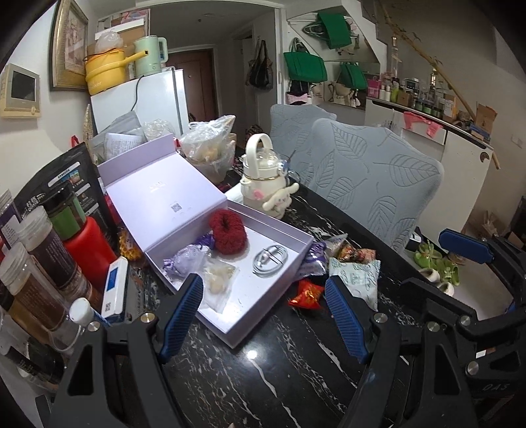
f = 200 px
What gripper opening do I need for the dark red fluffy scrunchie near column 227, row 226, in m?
About 0.061 metres.
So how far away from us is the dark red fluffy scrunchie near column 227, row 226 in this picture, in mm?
About 397 millimetres.
